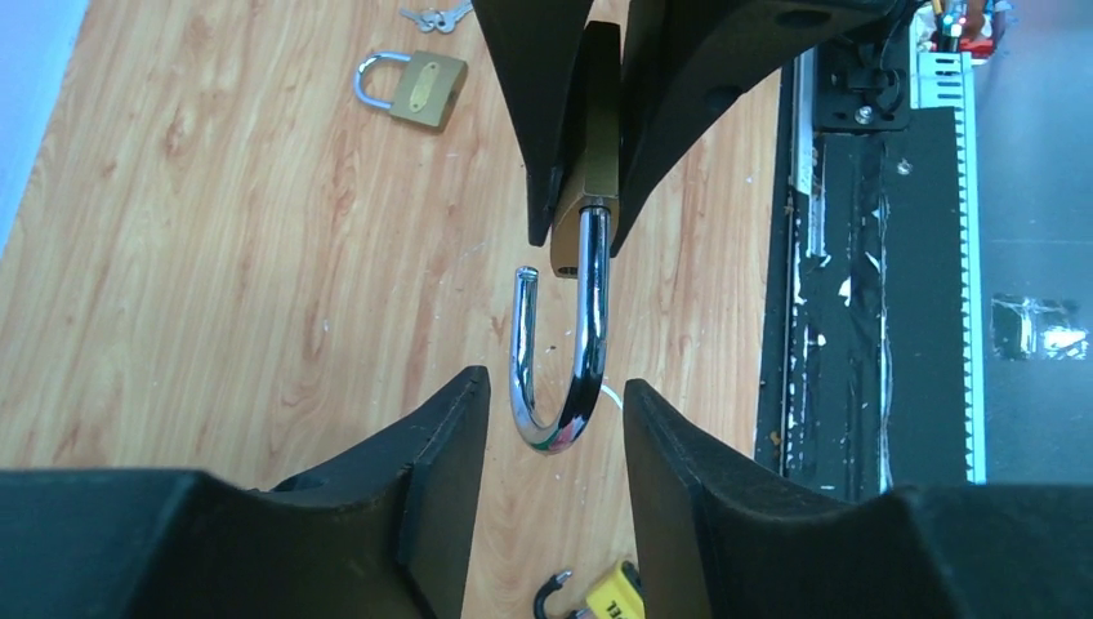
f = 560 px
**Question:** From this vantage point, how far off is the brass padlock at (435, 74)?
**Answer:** 485 mm

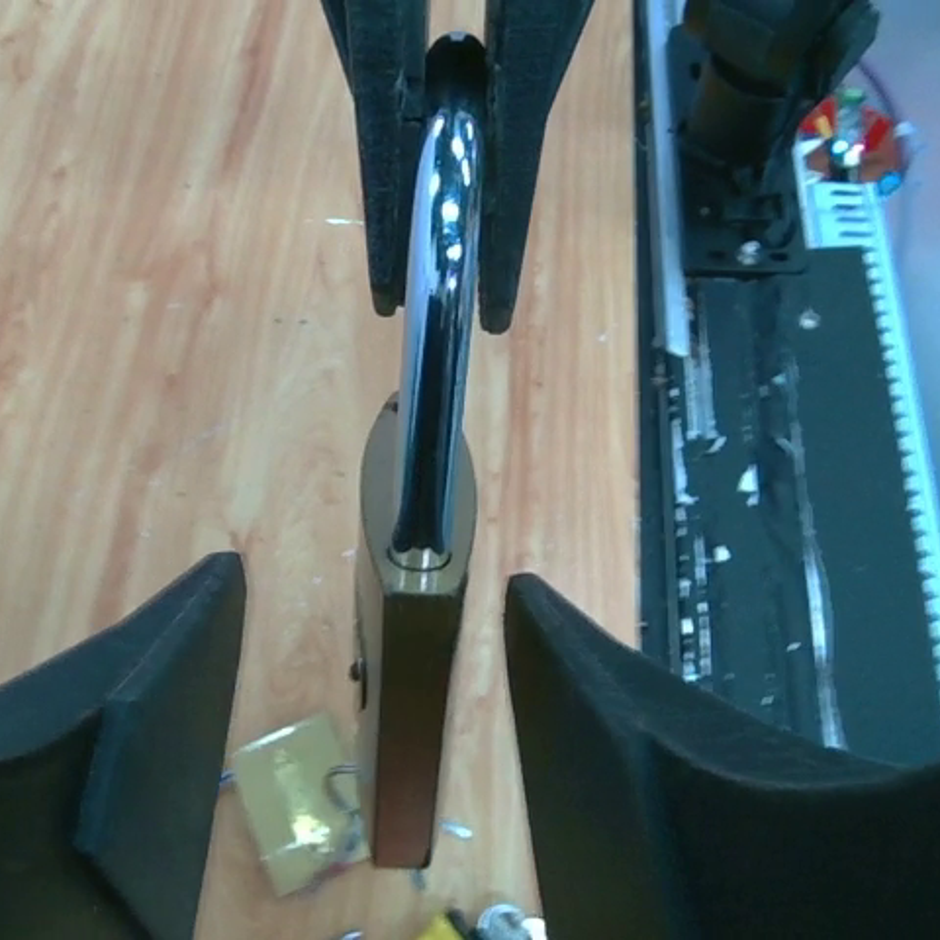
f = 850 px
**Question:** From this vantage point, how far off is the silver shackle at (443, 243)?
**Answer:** 92 mm

